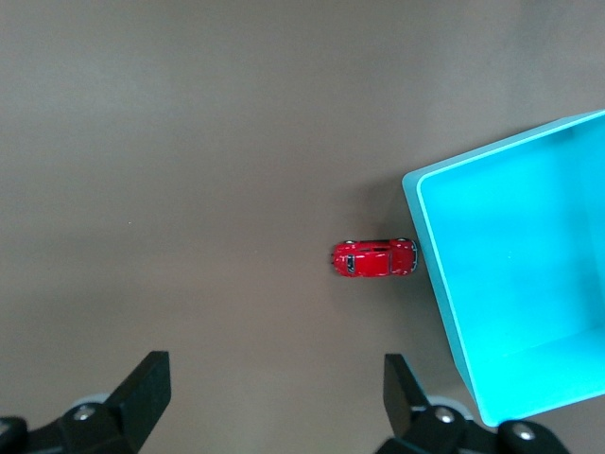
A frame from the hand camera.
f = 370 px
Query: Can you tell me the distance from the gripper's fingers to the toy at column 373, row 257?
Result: 0.315 meters
